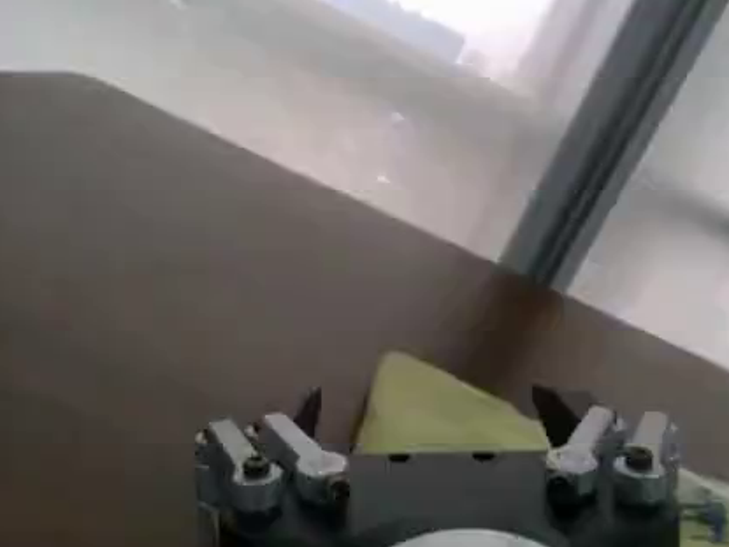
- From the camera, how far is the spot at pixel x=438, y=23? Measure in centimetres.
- About 67.9 centimetres from the camera.
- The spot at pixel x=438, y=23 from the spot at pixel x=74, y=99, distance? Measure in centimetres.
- Looks like 40.5 centimetres.
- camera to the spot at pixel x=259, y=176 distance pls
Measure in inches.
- Depth: 20.3 inches.
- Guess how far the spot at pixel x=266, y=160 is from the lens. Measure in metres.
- Looks like 0.569 metres.
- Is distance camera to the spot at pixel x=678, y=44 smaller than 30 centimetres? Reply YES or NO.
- NO
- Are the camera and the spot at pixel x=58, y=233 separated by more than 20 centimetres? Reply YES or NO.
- YES
